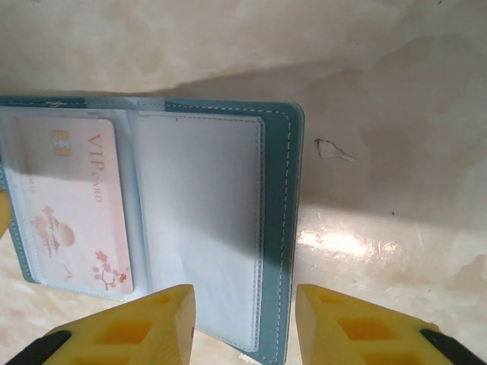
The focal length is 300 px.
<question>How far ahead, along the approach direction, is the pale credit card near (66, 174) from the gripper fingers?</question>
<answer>about 5.7 centimetres</answer>
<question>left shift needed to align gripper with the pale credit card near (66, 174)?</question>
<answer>yes</answer>
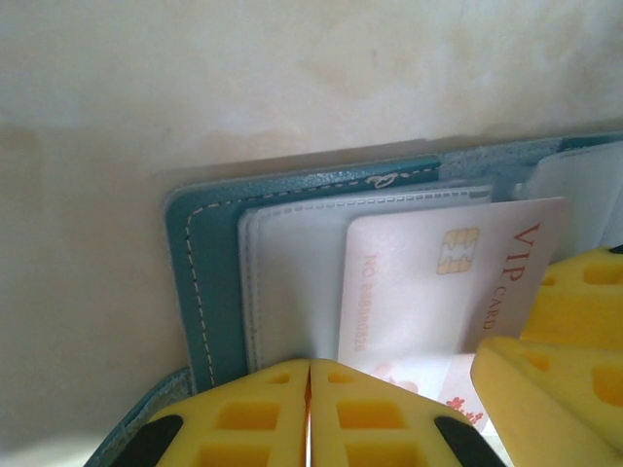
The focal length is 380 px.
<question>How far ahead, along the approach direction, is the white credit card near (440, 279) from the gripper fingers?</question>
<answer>about 0.9 centimetres</answer>
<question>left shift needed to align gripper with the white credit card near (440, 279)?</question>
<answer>no</answer>
